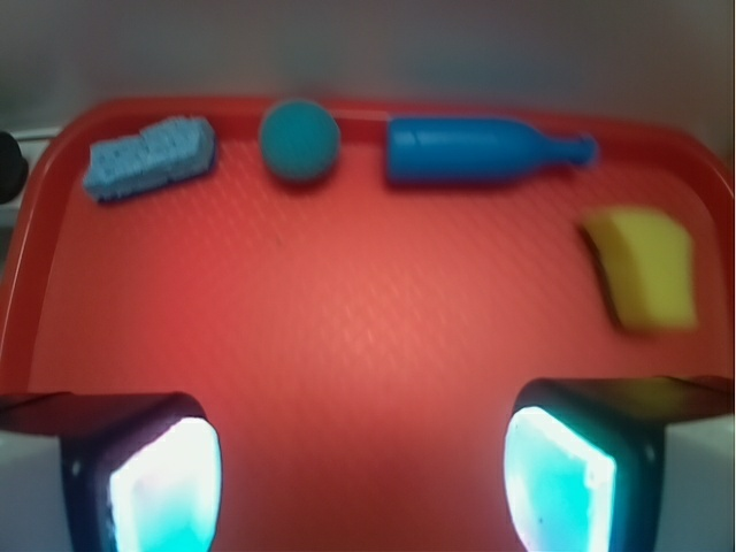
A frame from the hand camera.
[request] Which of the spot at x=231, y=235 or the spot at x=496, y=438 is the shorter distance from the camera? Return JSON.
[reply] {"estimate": "spot at x=496, y=438"}
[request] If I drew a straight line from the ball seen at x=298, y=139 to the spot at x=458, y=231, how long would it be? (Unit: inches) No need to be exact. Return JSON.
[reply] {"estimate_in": 4}
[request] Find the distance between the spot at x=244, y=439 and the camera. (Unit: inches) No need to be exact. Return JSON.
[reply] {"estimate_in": 7}
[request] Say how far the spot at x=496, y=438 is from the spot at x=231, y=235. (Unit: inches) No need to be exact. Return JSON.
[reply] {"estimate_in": 7}
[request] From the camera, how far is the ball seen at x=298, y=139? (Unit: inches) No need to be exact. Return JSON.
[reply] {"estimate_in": 8}
